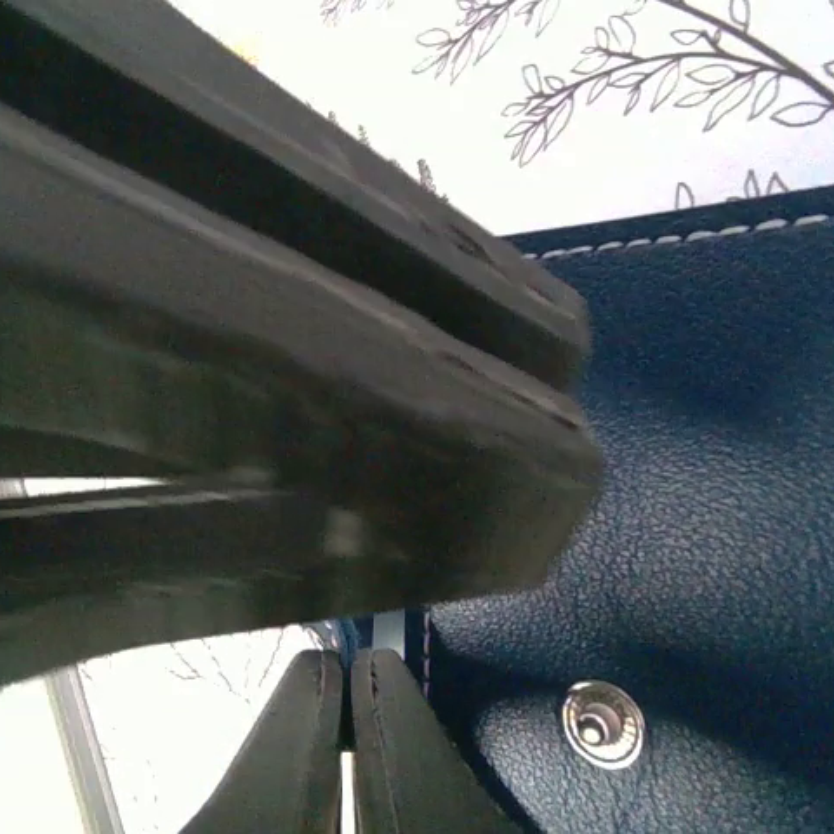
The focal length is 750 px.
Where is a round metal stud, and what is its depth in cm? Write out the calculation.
Pixel: (602, 713)
Opposite edges: (602, 683), (602, 768)
Apparent size = 768 - 683 = 85 px
Physical size: about 1.0 cm
Depth = focal length * physical size / apparent size = 750 * 1.0 / 85 = 8.8 cm
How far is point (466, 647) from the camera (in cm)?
9.9
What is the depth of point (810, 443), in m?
0.076
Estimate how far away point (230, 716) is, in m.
0.163
